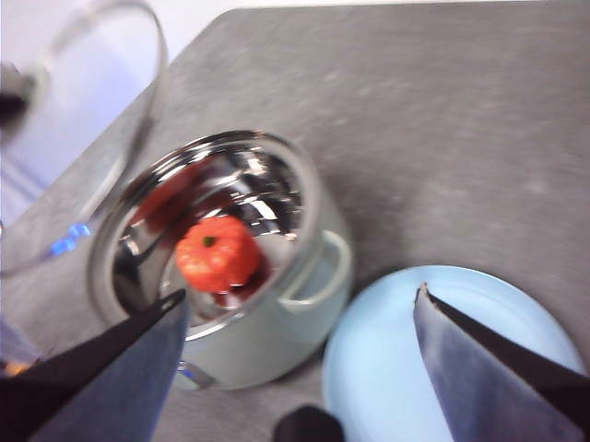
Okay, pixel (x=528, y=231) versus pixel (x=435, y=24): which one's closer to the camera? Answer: Pixel (x=528, y=231)
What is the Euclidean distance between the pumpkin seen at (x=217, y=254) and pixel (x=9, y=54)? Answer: About 124.2 cm
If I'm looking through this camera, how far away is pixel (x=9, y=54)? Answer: About 121.0 cm
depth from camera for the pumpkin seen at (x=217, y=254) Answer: About 38.8 cm
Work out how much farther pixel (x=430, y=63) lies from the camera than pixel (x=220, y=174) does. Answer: About 15.2 cm
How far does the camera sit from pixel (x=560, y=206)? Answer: About 41.0 cm
